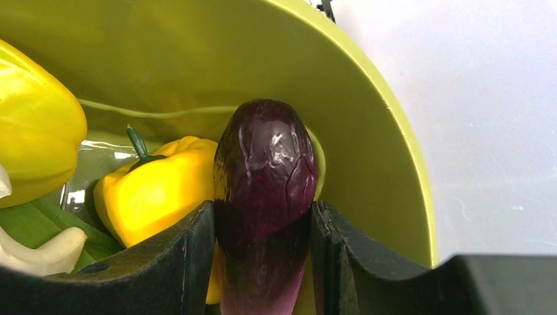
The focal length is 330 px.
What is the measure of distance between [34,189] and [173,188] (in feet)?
0.165

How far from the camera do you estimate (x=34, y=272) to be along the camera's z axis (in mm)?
107

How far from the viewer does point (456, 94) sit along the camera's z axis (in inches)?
12.87

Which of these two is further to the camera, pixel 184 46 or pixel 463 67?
pixel 463 67

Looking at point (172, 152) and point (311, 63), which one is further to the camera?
point (172, 152)

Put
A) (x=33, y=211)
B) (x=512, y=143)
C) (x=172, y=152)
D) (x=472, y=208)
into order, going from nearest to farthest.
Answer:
(x=33, y=211)
(x=172, y=152)
(x=512, y=143)
(x=472, y=208)

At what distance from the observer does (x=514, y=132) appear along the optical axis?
0.975 ft

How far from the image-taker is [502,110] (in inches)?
11.81

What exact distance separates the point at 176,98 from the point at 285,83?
0.056m

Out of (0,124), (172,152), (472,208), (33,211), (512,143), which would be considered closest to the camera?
(0,124)

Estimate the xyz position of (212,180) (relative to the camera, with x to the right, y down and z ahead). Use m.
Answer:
(-0.031, 0.011, 0.154)

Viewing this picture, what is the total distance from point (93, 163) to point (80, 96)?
46 mm

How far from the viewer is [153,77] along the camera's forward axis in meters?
0.143

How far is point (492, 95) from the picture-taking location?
303 millimetres

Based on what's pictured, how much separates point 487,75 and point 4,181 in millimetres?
351

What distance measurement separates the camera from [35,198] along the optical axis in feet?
0.426

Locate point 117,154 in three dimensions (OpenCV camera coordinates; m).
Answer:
(-0.094, -0.002, 0.195)

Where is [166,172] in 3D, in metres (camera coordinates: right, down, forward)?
(-0.049, 0.006, 0.146)

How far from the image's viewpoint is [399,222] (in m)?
0.128

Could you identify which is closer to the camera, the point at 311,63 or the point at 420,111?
the point at 311,63

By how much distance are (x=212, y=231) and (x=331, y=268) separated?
56mm

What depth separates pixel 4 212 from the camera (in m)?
0.122

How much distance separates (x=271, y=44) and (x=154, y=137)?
0.102 meters
